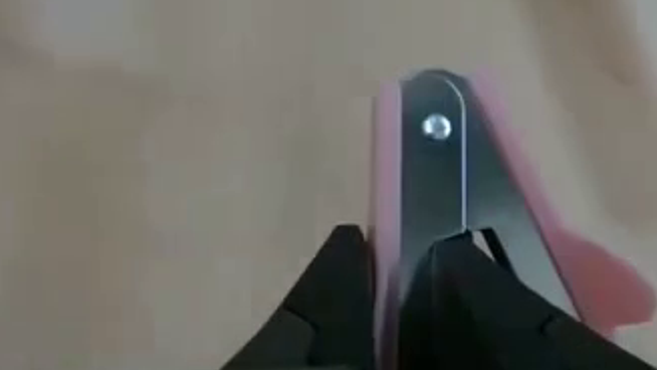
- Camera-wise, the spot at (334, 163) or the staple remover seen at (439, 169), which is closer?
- The staple remover seen at (439, 169).
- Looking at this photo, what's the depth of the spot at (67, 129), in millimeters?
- 188 mm.
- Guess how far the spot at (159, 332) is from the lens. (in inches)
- 6.5 in.
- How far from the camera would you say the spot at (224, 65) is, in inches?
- 8.0 in.
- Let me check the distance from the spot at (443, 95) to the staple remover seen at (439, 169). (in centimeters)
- 1.5 cm.
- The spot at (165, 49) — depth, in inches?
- 8.0 in.
